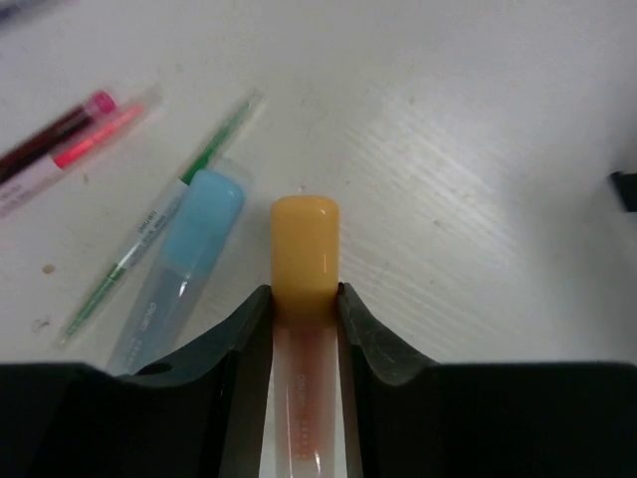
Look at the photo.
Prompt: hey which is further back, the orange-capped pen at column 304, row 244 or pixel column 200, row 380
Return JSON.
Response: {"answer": "orange-capped pen at column 304, row 244"}

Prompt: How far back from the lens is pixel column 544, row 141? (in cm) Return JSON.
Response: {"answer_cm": 18.1}

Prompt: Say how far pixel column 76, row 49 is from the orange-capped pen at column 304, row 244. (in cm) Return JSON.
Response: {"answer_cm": 14.3}

